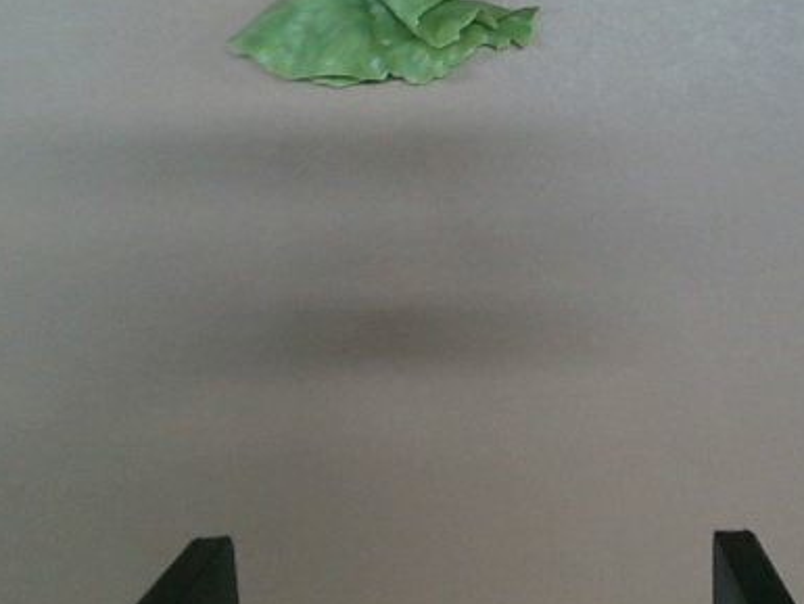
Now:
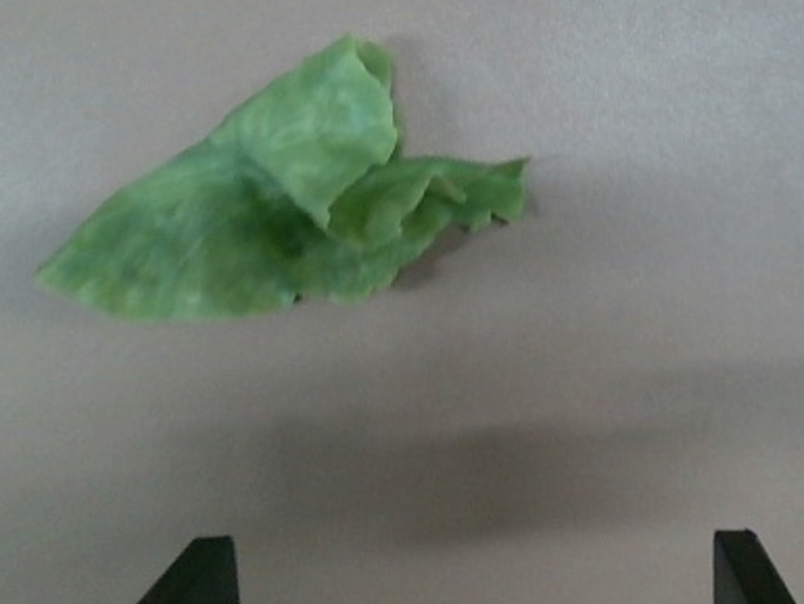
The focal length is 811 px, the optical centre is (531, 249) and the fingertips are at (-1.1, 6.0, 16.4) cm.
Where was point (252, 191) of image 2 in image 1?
[366, 6]
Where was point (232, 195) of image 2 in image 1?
[355, 7]
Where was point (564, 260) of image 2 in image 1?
[553, 78]
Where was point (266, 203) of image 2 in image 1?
[374, 15]
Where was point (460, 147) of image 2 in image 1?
out of view
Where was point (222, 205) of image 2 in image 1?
[349, 12]
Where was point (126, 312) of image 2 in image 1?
[284, 70]
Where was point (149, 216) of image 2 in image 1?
[302, 14]
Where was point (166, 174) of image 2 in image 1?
out of view
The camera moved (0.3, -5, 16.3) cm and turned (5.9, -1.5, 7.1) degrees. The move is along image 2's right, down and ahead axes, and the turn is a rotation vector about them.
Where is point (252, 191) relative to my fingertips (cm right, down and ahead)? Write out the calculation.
Same point in image 1: (366, 6)
Lens distortion: small
With the camera's turn undone = (366, 6) rotated by (-5.9, 1.5, -7.1) degrees = (369, 116)
Shift in x = 369 − 252 = 117 px
Pixels from centre = 369 − 531 = -162 px
Depth = (focal length × move right − pixels from centre × move ahead) ÷ shift = (811 × 0.3 − (-162) × 16.3) ÷ 117 = (243.3 − (-2640.6)) ÷ 117 = 2883.9 ÷ 117 = 24.6 cm
Right of the camera = (x − centre x) × depth ÷ focal length = (252 − 531) × 24.6 ÷ 811 = -8.5 cm
Down from the camera = (y − centre y) × depth ÷ focal length = (191 − 249) × 24.6 ÷ 811 = -1.8 cm
Offset = (right, down, depth) − fingertips = (-8.5, -1.8, 24.6) − (-1.1, 6.0, 16.4) = (-7.4, -7.8, 8.2) cm
Would closing now pinch that exact spot? no
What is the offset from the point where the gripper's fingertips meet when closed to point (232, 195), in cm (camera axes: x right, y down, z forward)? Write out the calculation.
Same point in image 1: (355, 7)
Lens distortion: small
With the camera's turn undone = (355, 7) rotated by (-5.9, 1.5, -7.1) degrees = (358, 118)
Shift in x = 358 − 232 = 126 px
Pixels from centre = 358 − 531 = -173 px
Depth = (focal length × move right − pixels from centre × move ahead) ÷ shift = (811 × 0.3 − (-173) × 16.3) ÷ 126 = (243.3 − (-2819.9)) ÷ 126 = 3063.2 ÷ 126 = 24.3 cm
Right of the camera = (x − centre x) × depth ÷ focal length = (232 − 531) × 24.3 ÷ 811 = -9.0 cm
Down from the camera = (y − centre y) × depth ÷ focal length = (195 − 249) × 24.3 ÷ 811 = -1.6 cm
Offset = (right, down, depth) − fingertips = (-9.0, -1.6, 24.3) − (-1.1, 6.0, 16.4) = (-7.9, -7.6, 7.9) cm
Would closing now pinch that exact spot? no
